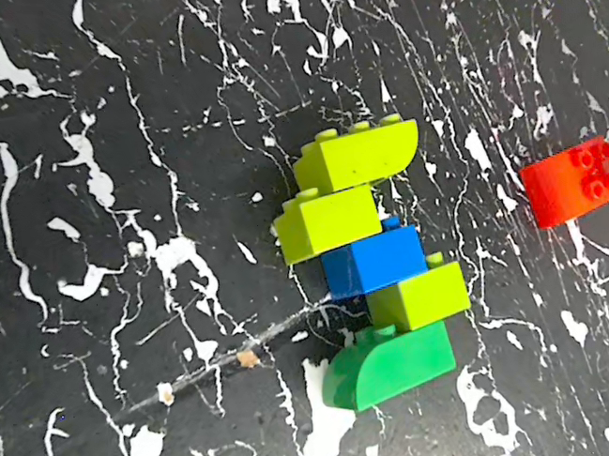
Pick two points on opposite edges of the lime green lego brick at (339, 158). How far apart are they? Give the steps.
Physical size ≈ 5.2 cm
Edges: (295, 169), (418, 140)
Size in pixels = √((418 − 295)² + (169 − 140)²) = 126 px
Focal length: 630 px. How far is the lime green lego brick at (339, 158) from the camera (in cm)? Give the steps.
Distance = focal length × physical size ÷ size in pixels = 630 × 5.2 ÷ 126 = 26.0 cm
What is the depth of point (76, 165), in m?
0.233
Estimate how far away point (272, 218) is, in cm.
26.3
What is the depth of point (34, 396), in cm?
21.4
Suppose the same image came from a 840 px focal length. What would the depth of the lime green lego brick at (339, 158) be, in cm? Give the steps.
Distance = focal length × physical size ÷ size in pixels = 840 × 5.2 ÷ 126 = 34.7 cm
